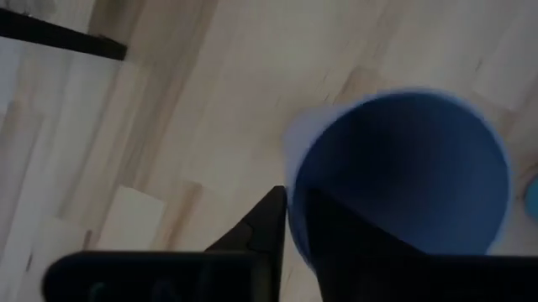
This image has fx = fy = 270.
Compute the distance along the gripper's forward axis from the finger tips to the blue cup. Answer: 49 mm
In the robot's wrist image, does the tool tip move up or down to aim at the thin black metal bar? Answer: Up
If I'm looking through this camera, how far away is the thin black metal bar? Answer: 114 mm
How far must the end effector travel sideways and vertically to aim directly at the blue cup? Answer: 64 mm to the right; 3 mm up
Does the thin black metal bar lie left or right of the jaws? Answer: Left
